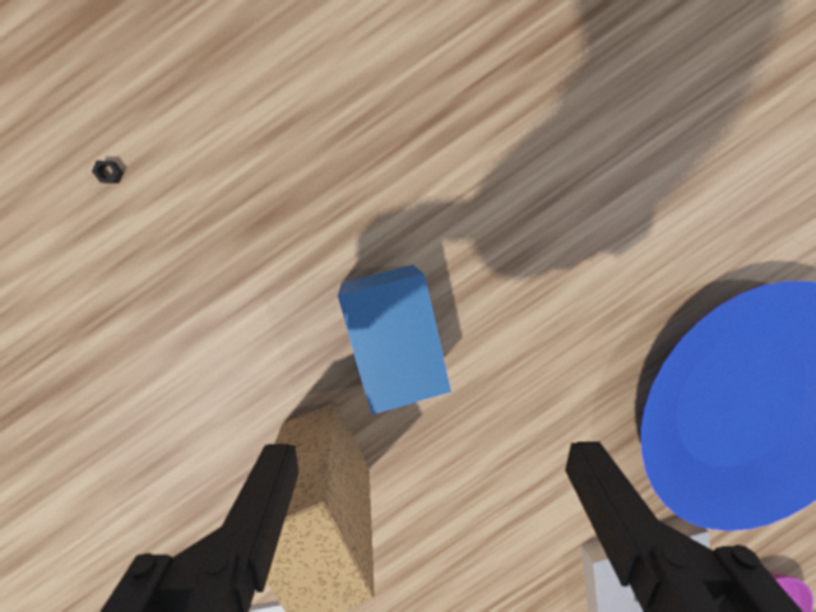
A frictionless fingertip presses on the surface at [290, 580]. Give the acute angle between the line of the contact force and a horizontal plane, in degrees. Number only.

90

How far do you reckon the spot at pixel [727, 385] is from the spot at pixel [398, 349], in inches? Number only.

8

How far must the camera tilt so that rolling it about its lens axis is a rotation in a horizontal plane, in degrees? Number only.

14

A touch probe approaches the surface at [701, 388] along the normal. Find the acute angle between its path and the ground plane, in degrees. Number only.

90

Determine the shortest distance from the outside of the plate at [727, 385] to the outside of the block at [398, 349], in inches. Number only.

5

